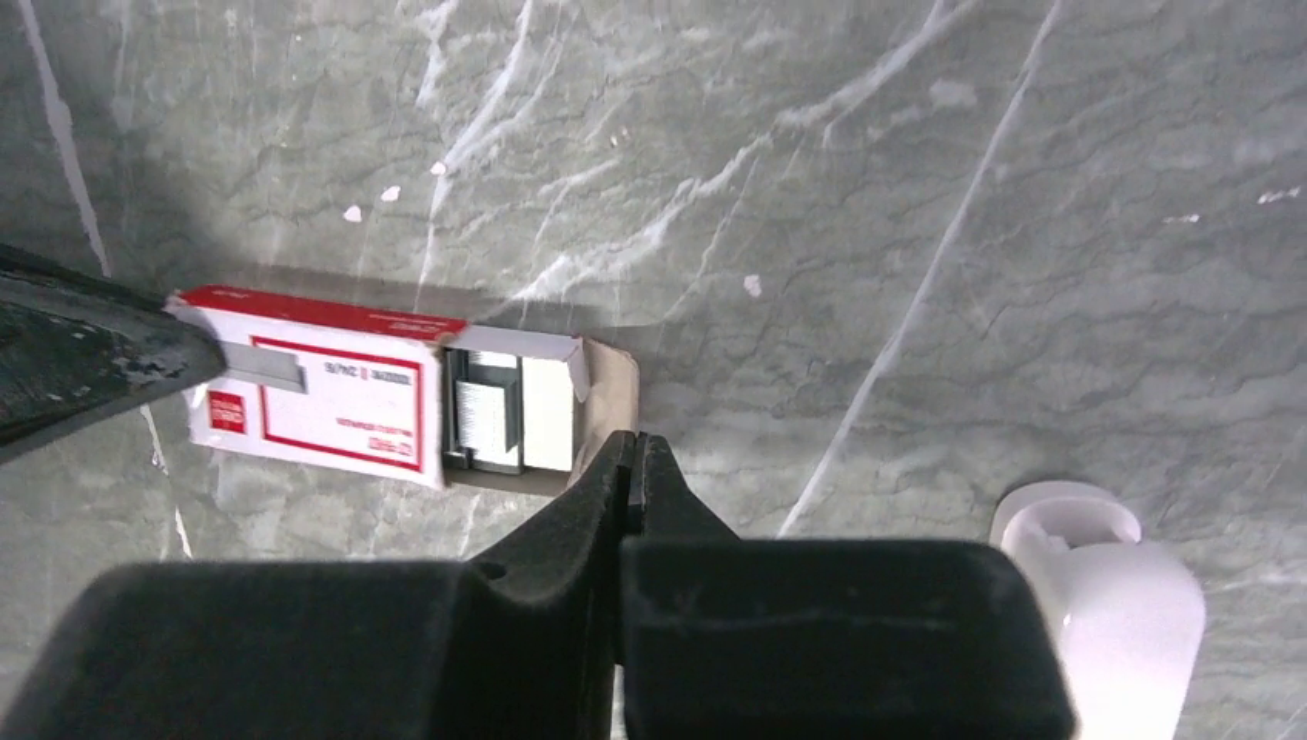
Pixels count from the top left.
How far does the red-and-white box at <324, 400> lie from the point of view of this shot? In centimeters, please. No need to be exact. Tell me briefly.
Measured from the camera, the red-and-white box at <324, 400> is 15cm away.

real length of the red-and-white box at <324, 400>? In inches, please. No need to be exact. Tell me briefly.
Tip to tip, the red-and-white box at <324, 400> measures about 4in.

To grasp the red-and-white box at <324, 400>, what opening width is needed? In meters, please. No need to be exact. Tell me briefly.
The red-and-white box at <324, 400> has a width of 0.04m.

